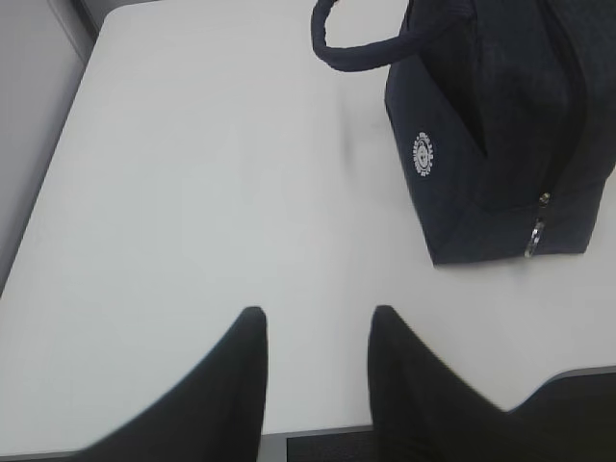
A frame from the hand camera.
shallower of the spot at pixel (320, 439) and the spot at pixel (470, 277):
the spot at pixel (320, 439)
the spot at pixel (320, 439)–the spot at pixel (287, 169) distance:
25.2 cm
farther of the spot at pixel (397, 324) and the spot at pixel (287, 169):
the spot at pixel (287, 169)
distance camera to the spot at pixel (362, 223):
42.8 cm
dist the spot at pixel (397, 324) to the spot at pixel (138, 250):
38.5 cm
